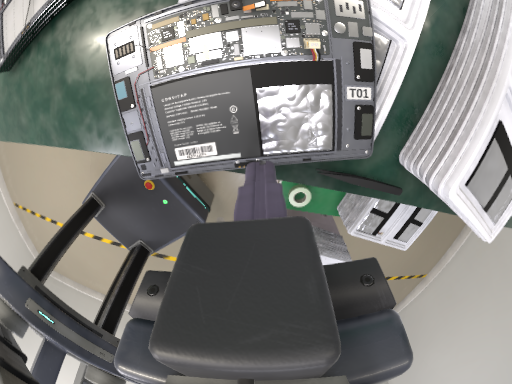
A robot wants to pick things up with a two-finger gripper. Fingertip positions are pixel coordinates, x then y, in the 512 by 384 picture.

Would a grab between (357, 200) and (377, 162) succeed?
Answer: Yes

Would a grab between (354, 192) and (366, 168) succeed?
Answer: Yes

